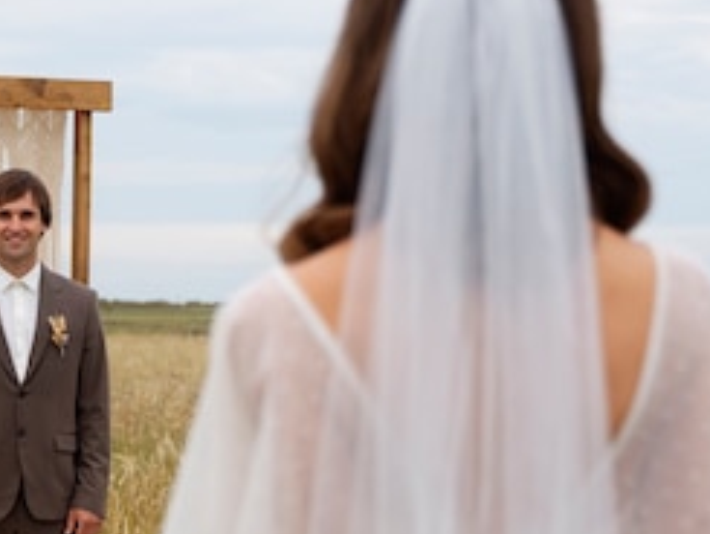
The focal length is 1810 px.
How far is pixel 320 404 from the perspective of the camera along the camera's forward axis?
1782mm

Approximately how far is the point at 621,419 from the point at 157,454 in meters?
7.75

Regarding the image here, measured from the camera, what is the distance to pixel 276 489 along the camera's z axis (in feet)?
5.96

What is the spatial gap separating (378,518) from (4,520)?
13.5ft

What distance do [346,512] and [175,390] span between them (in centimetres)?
1299

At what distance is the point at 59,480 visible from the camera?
5730 mm

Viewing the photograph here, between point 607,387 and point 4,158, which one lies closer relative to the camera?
point 607,387

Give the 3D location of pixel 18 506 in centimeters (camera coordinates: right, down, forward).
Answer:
(-108, 77, 574)

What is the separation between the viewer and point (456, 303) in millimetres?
1842

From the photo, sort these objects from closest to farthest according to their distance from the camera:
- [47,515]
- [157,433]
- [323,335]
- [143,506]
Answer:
[323,335]
[47,515]
[143,506]
[157,433]

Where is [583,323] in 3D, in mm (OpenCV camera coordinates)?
(231, 58, 1860)

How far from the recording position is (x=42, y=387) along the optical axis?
5731 mm

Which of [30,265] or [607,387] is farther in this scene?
[30,265]

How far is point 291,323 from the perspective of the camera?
1763mm

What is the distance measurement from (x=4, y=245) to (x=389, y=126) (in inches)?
159

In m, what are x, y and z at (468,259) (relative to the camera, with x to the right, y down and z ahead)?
(0.11, -0.01, 1.87)

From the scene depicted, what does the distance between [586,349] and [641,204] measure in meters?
0.20

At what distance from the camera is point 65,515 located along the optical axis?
577cm

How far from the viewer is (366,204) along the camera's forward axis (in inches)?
72.1

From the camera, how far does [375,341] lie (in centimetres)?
178

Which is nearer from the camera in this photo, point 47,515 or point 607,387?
point 607,387

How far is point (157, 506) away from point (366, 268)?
685 centimetres

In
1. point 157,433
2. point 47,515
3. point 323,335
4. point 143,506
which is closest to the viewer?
point 323,335
